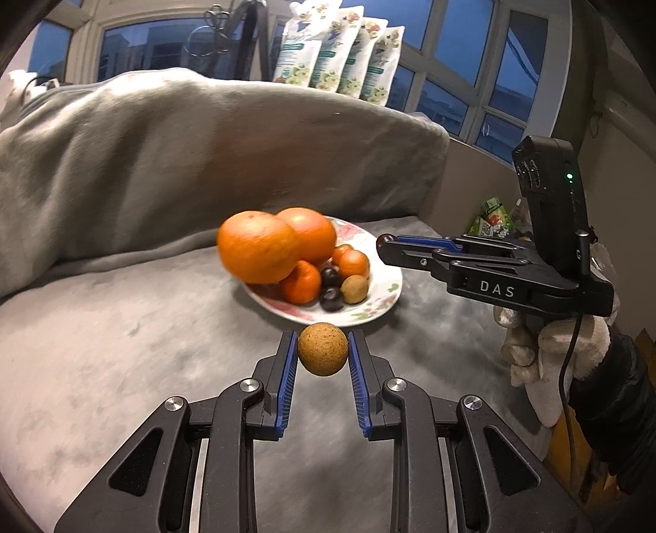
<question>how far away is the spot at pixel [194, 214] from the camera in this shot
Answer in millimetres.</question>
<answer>257 millimetres.</answer>
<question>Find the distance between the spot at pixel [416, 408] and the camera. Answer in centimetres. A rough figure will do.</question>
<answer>6 centimetres.</answer>
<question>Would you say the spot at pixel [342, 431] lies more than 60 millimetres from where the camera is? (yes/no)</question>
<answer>Yes.</answer>
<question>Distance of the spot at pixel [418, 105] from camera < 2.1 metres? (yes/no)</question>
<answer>Yes.</answer>
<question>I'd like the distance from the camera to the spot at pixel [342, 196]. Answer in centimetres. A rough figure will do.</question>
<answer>36 centimetres.</answer>
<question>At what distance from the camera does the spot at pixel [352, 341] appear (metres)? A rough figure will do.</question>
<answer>0.11 metres.</answer>
